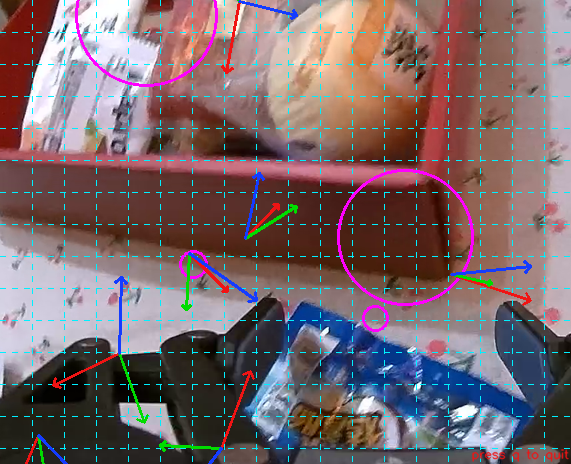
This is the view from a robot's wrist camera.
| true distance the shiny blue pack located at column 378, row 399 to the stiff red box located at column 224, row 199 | 78 millimeters. |
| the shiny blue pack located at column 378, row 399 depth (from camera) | 147 millimeters. |
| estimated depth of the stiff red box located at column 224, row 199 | 156 millimeters. |
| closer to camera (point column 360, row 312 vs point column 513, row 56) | Point column 360, row 312. |
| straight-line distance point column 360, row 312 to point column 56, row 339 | 150 millimeters. |
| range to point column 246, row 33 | 177 millimeters. |
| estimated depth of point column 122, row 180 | 167 millimeters. |
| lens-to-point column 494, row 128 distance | 194 millimeters. |
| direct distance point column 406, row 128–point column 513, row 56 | 105 millimeters. |
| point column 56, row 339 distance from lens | 223 millimeters. |
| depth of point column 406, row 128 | 149 millimeters. |
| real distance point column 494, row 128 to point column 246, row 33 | 111 millimeters. |
